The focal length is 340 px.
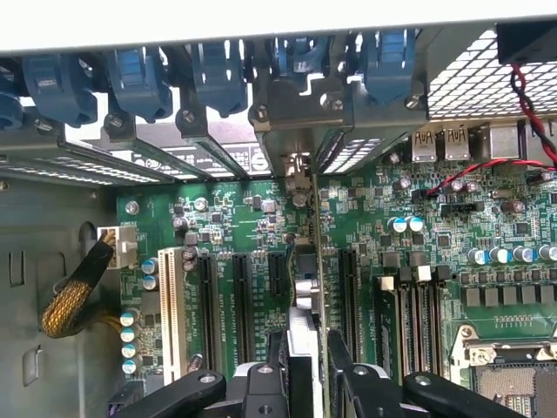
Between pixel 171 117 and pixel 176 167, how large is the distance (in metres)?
0.060

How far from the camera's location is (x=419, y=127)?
0.097m

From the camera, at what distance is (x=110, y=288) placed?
0.663 feet

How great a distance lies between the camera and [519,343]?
195 millimetres

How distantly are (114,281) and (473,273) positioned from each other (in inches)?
8.38

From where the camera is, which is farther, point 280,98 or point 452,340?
point 452,340

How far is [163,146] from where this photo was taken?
0.115 meters

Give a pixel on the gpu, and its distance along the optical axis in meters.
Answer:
[306,297], 0.141 meters

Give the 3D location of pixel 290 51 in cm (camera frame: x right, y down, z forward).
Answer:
(0.3, -4.1, 8.6)

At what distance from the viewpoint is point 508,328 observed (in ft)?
0.650

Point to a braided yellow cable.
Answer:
[74, 300]

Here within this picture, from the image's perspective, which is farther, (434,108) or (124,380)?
(124,380)

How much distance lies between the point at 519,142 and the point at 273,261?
0.143 m

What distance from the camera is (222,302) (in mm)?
204

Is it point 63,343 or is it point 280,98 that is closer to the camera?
point 280,98

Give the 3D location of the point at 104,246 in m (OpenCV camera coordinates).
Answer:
(-0.083, 0.016, 0.164)

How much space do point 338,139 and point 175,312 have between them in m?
0.139

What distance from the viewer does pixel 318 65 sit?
8.8 cm

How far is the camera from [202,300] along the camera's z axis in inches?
7.94
